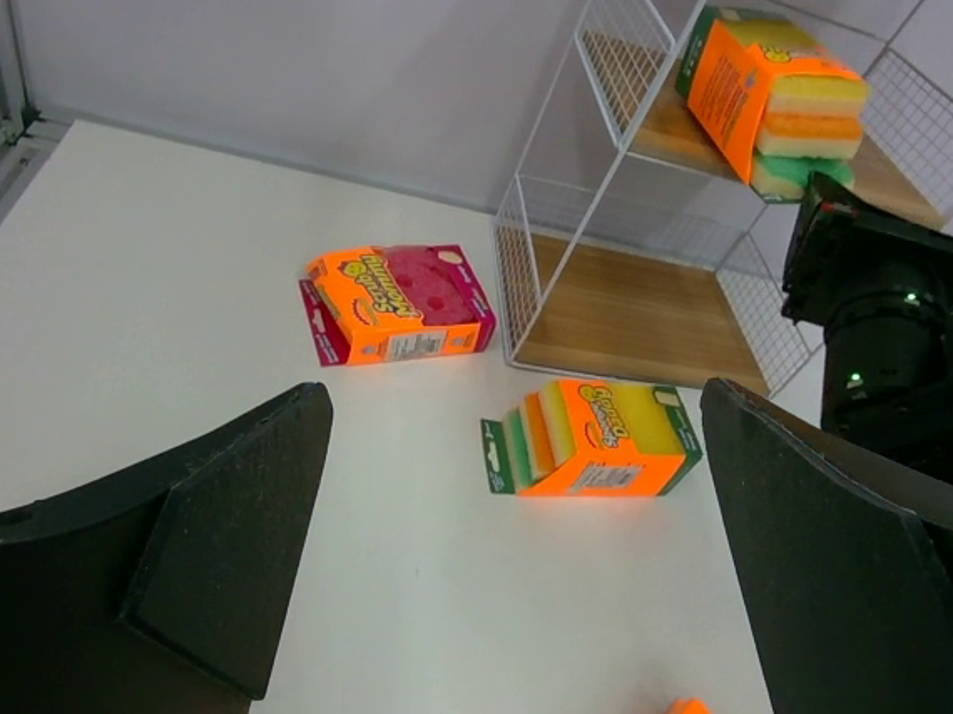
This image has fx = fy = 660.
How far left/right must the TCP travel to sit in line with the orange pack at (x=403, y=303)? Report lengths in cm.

9.5 to the left

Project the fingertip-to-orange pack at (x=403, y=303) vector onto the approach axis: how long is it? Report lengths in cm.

28.4

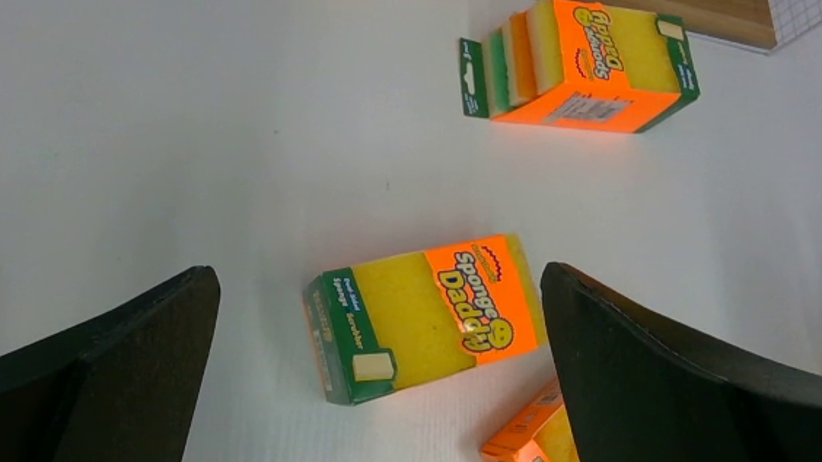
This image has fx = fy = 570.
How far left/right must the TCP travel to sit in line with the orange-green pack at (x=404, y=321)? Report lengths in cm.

1.4 to the right

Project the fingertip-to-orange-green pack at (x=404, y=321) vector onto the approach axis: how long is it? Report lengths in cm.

6.9

